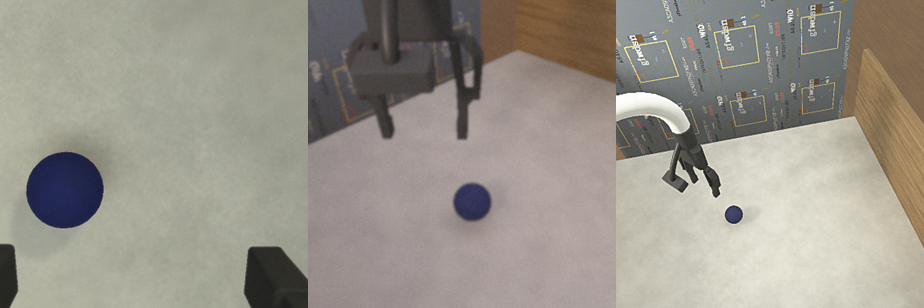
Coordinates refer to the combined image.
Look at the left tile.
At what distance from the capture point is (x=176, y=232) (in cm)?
29.2

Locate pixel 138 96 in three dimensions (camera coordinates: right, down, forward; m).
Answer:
(-0.012, -0.044, 0.259)

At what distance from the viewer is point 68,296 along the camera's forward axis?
0.993ft

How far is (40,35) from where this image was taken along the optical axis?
0.24m

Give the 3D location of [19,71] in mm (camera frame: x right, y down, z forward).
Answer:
(-102, -62, 249)

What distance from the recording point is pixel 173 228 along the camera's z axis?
29.0 cm

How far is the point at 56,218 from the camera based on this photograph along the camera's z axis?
0.22 m

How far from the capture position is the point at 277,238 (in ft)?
0.98

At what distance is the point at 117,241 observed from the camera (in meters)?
0.29

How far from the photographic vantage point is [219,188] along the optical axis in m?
0.28
